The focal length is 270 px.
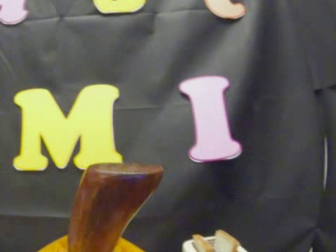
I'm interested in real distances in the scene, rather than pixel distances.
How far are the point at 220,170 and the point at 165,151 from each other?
0.640 feet

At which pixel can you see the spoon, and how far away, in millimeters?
[103,218], 90 millimeters

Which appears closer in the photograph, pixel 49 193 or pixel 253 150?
pixel 49 193

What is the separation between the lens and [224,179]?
33.38 inches

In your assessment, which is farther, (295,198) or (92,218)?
(295,198)

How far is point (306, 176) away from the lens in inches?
34.28

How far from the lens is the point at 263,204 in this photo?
33.48 inches

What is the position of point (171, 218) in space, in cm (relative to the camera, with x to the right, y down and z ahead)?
(2.6, 32.8, 80.5)

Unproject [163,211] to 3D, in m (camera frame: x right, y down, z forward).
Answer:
(-0.002, 0.306, 0.804)

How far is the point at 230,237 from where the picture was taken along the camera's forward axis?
53.4 cm

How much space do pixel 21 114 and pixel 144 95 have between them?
421 millimetres

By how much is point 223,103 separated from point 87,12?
62.9cm

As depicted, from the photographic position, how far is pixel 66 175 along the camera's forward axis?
794mm

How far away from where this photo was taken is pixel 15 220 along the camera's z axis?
28.84 inches

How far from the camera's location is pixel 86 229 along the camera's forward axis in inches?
3.58

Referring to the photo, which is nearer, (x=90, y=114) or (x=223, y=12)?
(x=90, y=114)

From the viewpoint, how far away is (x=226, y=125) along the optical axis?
0.864 metres

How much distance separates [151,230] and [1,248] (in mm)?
537
